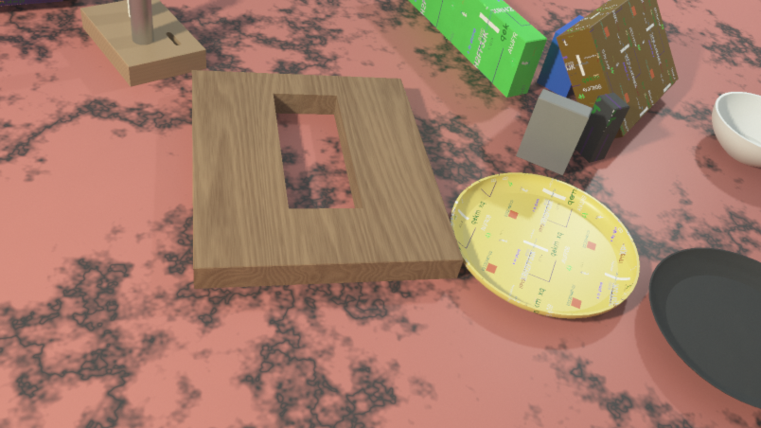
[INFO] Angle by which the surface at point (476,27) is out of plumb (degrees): 0
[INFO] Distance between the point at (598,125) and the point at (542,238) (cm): 12
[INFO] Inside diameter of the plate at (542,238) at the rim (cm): 13
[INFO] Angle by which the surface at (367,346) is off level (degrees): 0
